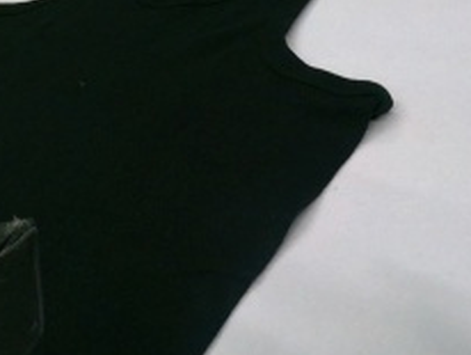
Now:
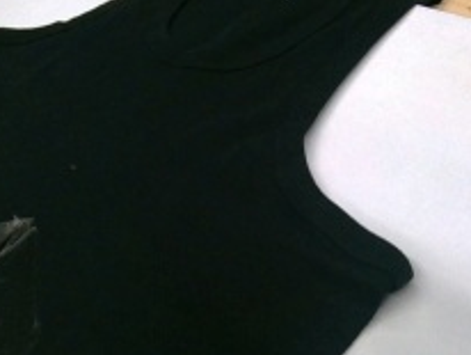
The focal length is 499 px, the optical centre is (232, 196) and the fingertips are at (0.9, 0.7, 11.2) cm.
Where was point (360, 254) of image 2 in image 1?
[343, 91]
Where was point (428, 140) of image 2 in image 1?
[390, 23]
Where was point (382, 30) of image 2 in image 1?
out of view
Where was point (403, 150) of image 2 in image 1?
[371, 31]
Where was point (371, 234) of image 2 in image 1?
[352, 81]
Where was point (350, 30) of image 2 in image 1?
out of view
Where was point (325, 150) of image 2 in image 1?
[305, 41]
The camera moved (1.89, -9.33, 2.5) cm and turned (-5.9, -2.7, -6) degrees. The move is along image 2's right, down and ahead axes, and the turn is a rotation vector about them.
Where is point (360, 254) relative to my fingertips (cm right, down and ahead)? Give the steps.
Same point in image 1: (343, 91)
Lens distortion: small
Corrected for the turn = (343, 91) rotated by (5.9, 2.7, 6) degrees = (385, 48)
Disparity in y = 48 - 254 = -206 px
Pixels from centre = 48 - 196 = -148 px
Depth = (focal length · move down - pixels from centre · move ahead) / disparity = (499 · (-9.33) - (-148) · 2.5) / (-206) = (-4655.67 - (-370)) / (-206) = -4285.67 / (-206) = 20.8 cm
Right of the camera = (x - centre x) · depth / focal length = (360 - 232) · 20.8 / 499 = 5.3 cm
Down from the camera = (y - centre y) · depth / focal length = (254 - 196) · 20.8 / 499 = 2.4 cm
Offset = (right, down, depth) - fingertips = (5.3, 2.4, 20.8) - (0.9, 0.7, 11.2) = (4.4, 1.7, 9.6) cm
If I closed now, would that point be between the fingertips? no
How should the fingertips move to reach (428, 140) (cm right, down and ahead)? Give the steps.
Same point in image 1: (390, 23)
Lens distortion: small
Corrected for the turn = (390, 23) rotated by (5.9, 2.7, 6) degrees = (445, -20)
Disparity in y = -20 - 140 = -160 px
Pixels from centre = -20 - 196 = -216 px
Depth = (focal length · move down - pixels from centre · move ahead) / disparity = (499 · (-9.33) - (-216) · 2.5) / (-160) = (-4655.67 - (-540)) / (-160) = -4115.67 / (-160) = 25.7 cm
Right of the camera = (x - centre x) · depth / focal length = (428 - 232) · 25.7 / 499 = 10.1 cm
Down from the camera = (y - centre y) · depth / focal length = (140 - 196) · 25.7 / 499 = -2.9 cm
Offset = (right, down, depth) - fingertips = (10.1, -2.9, 25.7) - (0.9, 0.7, 11.2) = (9.2, -3.6, 14.5) cm
If I closed now, would that point be between the fingertips? no
